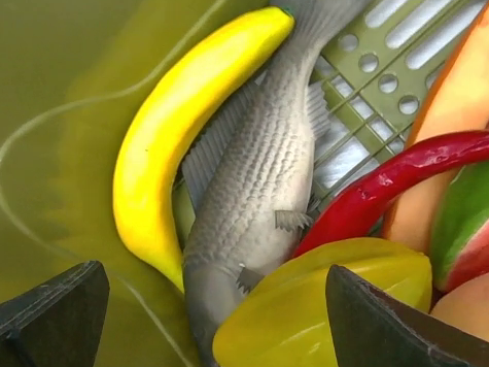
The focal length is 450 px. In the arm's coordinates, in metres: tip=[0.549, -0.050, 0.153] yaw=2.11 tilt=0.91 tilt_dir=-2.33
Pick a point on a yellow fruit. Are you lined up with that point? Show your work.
Yellow fruit: pixel (311, 321)
Where the gripper would land if lowered straight down: (271, 252)
Gap right in the image: about 0.027 m
Gap up in the image: about -0.021 m
Image right, in the arm's axes = (cos(yaw), sin(yaw)) = (cos(2.11), sin(2.11)) = (-0.513, 0.858)
Image up, in the arm's axes = (-sin(yaw), cos(yaw)) = (-0.858, -0.513)
Move = gap right * image right + gap up * image up = 0.027 * (-0.513, 0.858) + (-0.021) * (-0.858, -0.513) = (0.004, 0.034) m
Target = tip + move = (0.549, -0.050) + (0.004, 0.034) = (0.553, -0.016) m
Distance to move = sqrt(0.004^2 + 0.034^2) = 0.034 m
Lined up (within 0.02 m)? 0.034 >= 0.02, so no
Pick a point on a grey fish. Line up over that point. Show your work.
Grey fish: pixel (259, 198)
Where the gripper would land if lowered straight down: (271, 252)
Gap right in the image: about -0.007 m
Gap up in the image: about 0.027 m
Image right, in the arm's axes = (cos(yaw), sin(yaw)) = (cos(2.11), sin(2.11)) = (-0.513, 0.858)
Image up, in the arm's axes = (-sin(yaw), cos(yaw)) = (-0.858, -0.513)
Move = gap right * image right + gap up * image up = -0.007 * (-0.513, 0.858) + 0.027 * (-0.858, -0.513) = (-0.020, -0.020) m
Target = tip + move = (0.549, -0.050) + (-0.020, -0.020) = (0.529, -0.070) m
Distance to move = sqrt((-0.020)^2 + (-0.020)^2) = 0.028 m
Lined up before moving (within 0.02 m)? 0.028 >= 0.02, so no
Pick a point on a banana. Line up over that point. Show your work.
Banana: pixel (182, 125)
Where the gripper would land if lowered straight down: (271, 252)
Gap right in the image: about -0.050 m
Gap up in the image: about 0.066 m
Image right, in the arm's axes = (cos(yaw), sin(yaw)) = (cos(2.11), sin(2.11)) = (-0.513, 0.858)
Image up, in the arm's axes = (-sin(yaw), cos(yaw)) = (-0.858, -0.513)
Move = gap right * image right + gap up * image up = -0.050 * (-0.513, 0.858) + 0.066 * (-0.858, -0.513) = (-0.031, -0.077) m
Target = tip + move = (0.549, -0.050) + (-0.031, -0.077) = (0.518, -0.127) m
Distance to move = sqrt((-0.031)^2 + (-0.077)^2) = 0.083 m
Lined up before moving (within 0.02 m)? 0.083 >= 0.02, so no
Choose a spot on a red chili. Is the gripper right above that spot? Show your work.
Red chili: pixel (403, 175)
Where the gripper would land if lowered straight down: (271, 252)
Gap right in the image: about 0.060 m
Gap up in the image: about 0.035 m
Image right, in the arm's axes = (cos(yaw), sin(yaw)) = (cos(2.11), sin(2.11)) = (-0.513, 0.858)
Image up, in the arm's axes = (-sin(yaw), cos(yaw)) = (-0.858, -0.513)
Move = gap right * image right + gap up * image up = 0.060 * (-0.513, 0.858) + 0.035 * (-0.858, -0.513) = (-0.061, 0.034) m
Target = tip + move = (0.549, -0.050) + (-0.061, 0.034) = (0.488, -0.016) m
Distance to move = sqrt((-0.061)^2 + 0.034^2) = 0.070 m
Lined up (within 0.02 m)? 0.070 >= 0.02, so no
